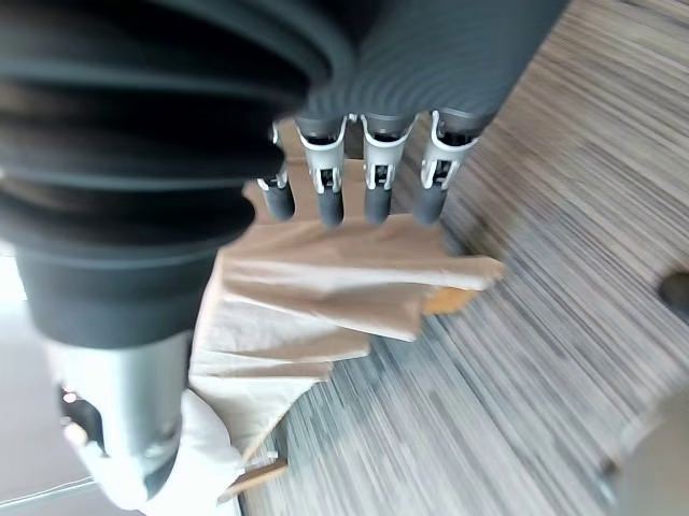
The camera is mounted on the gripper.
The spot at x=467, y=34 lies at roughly 6.6 centimetres from the camera.
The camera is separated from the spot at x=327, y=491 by 113.3 centimetres.
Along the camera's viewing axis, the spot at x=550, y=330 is 73.5 centimetres out.
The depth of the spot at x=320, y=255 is 67.2 centimetres.
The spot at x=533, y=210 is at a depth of 79.0 centimetres.
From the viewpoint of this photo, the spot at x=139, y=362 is 8.2 centimetres away.
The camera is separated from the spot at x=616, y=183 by 67.0 centimetres.
